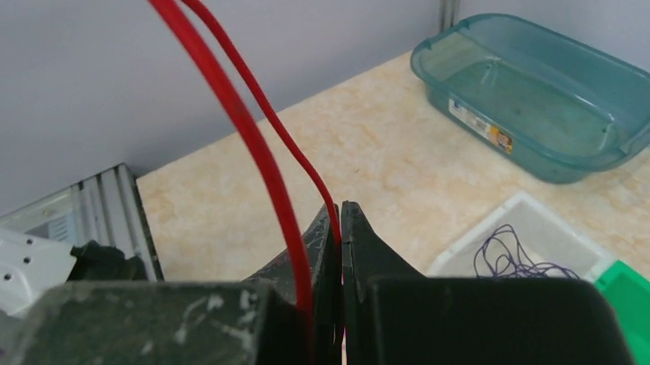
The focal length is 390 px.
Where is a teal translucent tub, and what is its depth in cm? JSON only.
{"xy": [564, 106], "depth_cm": 66.5}
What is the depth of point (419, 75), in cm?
65.5
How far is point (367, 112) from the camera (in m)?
0.713
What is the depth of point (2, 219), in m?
0.623
